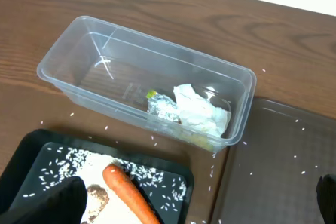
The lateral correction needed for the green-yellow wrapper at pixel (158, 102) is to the left.
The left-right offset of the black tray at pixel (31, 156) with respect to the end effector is 273 mm to the left.
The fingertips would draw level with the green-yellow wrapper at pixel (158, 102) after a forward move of 314 mm.
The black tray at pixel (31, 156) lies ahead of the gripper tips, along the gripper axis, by 237 mm.
